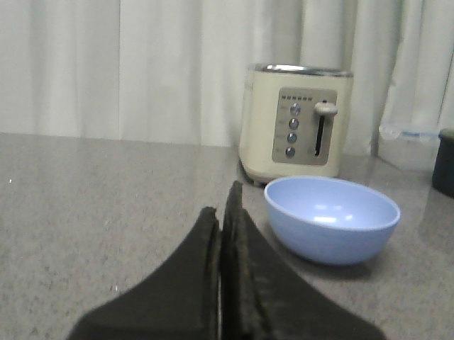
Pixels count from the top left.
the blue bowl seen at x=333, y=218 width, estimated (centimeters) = 11.5
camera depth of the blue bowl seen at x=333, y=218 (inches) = 16.2
